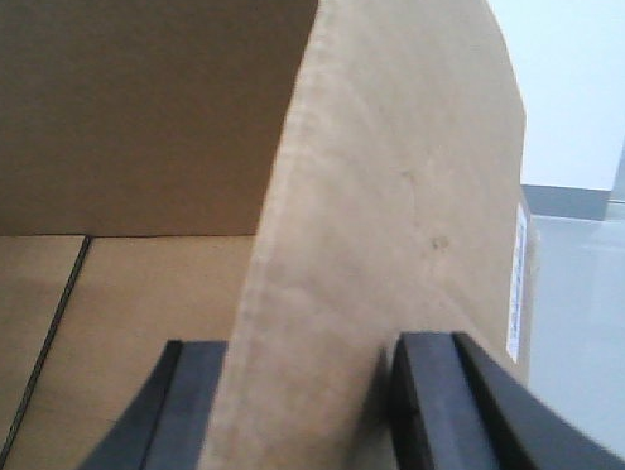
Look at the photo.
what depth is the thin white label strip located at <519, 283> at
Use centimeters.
24.7

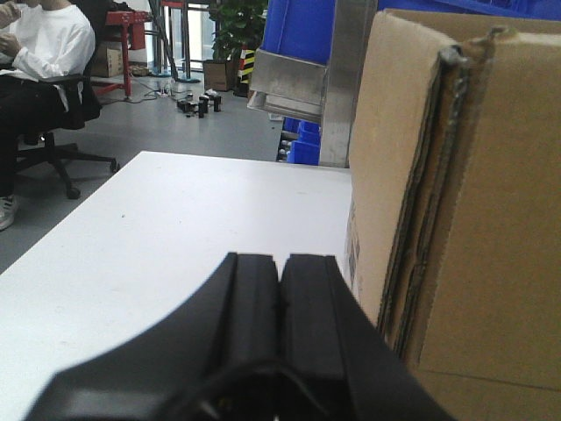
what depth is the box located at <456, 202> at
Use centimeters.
14.5

